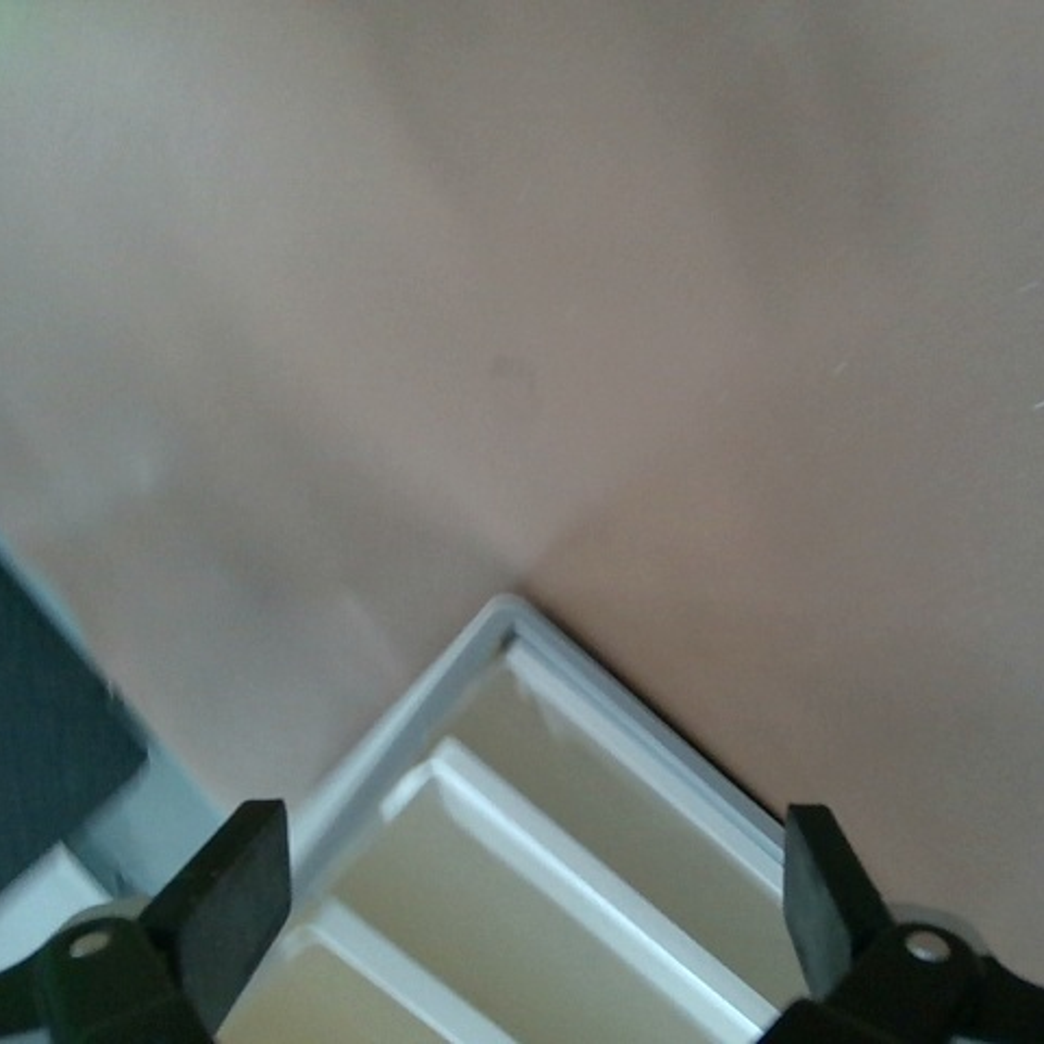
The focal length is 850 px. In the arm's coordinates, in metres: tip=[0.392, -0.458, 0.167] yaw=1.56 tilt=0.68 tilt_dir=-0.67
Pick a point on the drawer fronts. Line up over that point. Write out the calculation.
Drawer fronts: pixel (540, 873)
Where the gripper would land: (778, 449)
Offset right in the image ≈ -0.055 m
Offset up in the image ≈ -0.160 m
Image right, in the arm's axes = (cos(yaw), sin(yaw)) = (cos(1.56), sin(1.56)) = (0.011, 1.000)
Image up, in the arm's axes = (-sin(yaw), cos(yaw)) = (-1.000, 0.011)
Move = offset right × image right + offset up × image up = -0.055 × (0.011, 1.000) + (-0.160) × (-1.000, 0.011) = (0.159, -0.057) m
Target = tip + move = (0.392, -0.458) + (0.159, -0.057) = (0.551, -0.515) m
Length of the move = √(0.159² + (-0.057)²) = 0.169 m
Lined up already (within 0.02 m)? 0.169 ≥ 0.02, so no
